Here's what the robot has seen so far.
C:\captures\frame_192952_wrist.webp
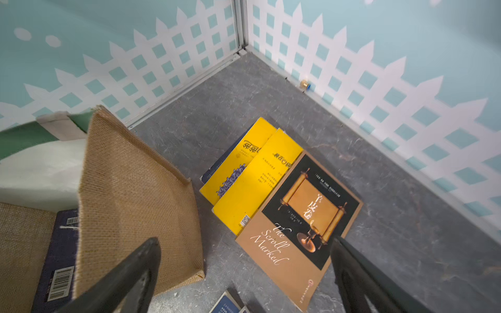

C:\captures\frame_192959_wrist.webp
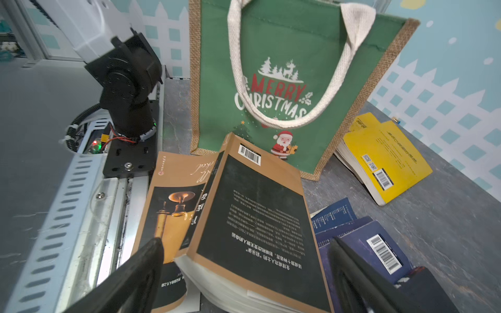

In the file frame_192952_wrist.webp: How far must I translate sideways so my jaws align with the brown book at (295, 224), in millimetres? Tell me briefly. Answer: 87 mm right, more or less.
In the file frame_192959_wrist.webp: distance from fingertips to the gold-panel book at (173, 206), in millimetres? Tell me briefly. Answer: approx 192 mm
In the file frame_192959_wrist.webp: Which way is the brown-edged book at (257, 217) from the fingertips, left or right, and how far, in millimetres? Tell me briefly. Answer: 11 mm right.
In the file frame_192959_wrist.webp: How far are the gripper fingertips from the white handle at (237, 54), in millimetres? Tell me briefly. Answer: 195 mm away.
